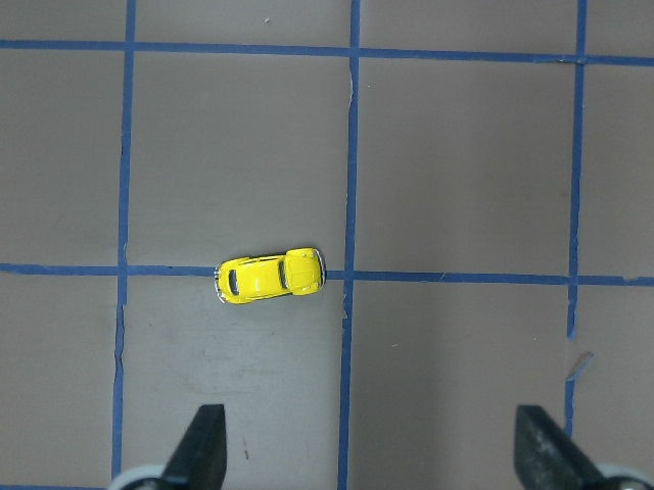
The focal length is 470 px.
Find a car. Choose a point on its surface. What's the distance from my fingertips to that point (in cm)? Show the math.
Where the fingertips would meet: pixel (366, 416), depth ≈ 16.0 cm
Car: pixel (246, 280), depth ≈ 47.2 cm
Ahead = object depth - fingertip depth = 47.2 - 16.0 = 31.2 cm
Right of the fingertips ≈ -9.6 cm
Down from the fingertips ≈ -2.2 cm
Total distance = √(ahead² + right² + down²) = √(31.2² + (-9.6)² + (-2.2)²) = 32.7 cm
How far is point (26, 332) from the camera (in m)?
0.499
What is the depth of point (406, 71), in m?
0.506
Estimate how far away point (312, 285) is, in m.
0.482
